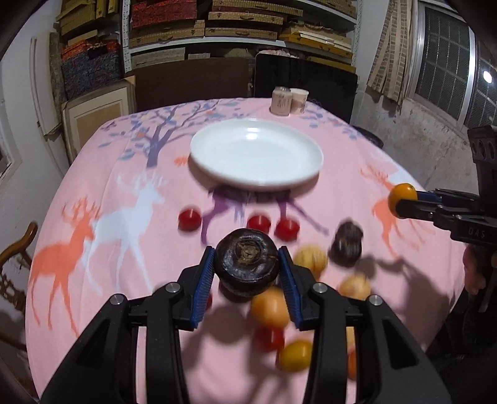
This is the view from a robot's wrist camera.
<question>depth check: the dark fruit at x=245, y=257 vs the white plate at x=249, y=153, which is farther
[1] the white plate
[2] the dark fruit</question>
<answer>1</answer>
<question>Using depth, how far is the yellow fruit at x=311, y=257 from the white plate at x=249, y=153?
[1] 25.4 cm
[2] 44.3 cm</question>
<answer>1</answer>
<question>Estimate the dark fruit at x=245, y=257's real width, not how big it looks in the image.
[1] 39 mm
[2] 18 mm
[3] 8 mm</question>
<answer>1</answer>
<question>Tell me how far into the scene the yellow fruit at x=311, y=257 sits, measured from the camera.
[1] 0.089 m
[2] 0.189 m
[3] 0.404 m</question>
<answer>2</answer>
